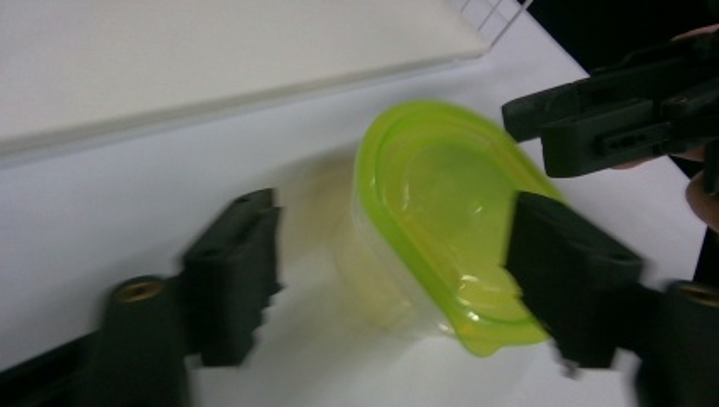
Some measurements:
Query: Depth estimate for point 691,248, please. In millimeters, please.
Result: ~345 mm
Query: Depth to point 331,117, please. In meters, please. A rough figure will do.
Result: ~0.22 m
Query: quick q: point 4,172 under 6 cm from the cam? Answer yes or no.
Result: no
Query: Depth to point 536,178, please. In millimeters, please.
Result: ~170 mm
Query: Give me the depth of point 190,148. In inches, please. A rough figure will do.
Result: ~7 in
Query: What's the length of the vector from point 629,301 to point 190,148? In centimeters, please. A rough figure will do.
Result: ~17 cm
